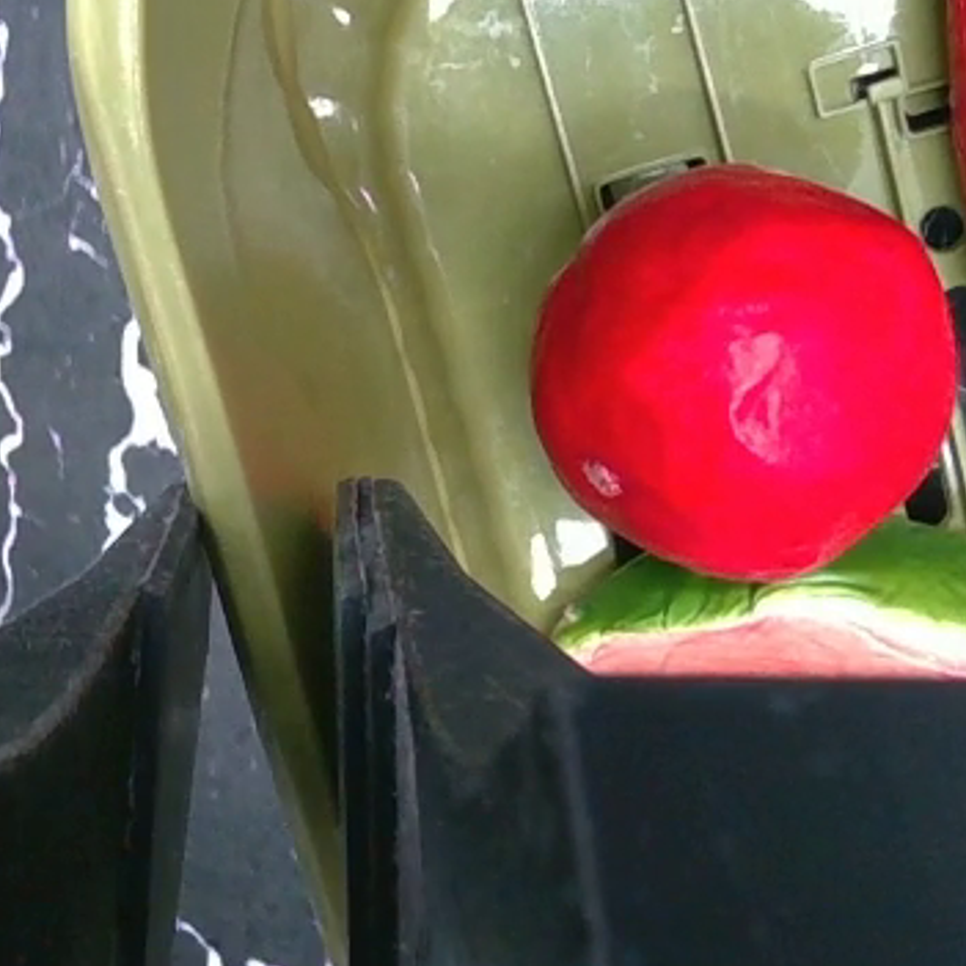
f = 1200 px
Width across the red round fruit located at column 747, row 364, please. [m] Number only.
Answer:
0.069
closest to cam between the green-rinded slice located at column 917, row 606 and the red round fruit located at column 747, row 364?
Answer:
red round fruit
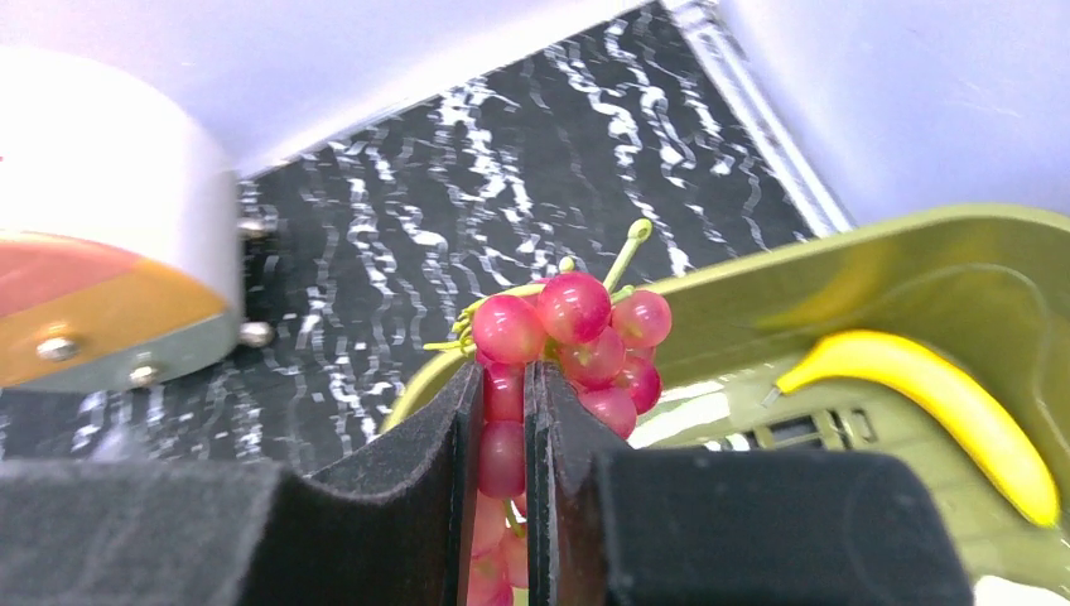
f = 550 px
closest to cam between the red round fruit located at column 573, row 299 and the banana located at column 882, row 359?
Answer:
red round fruit
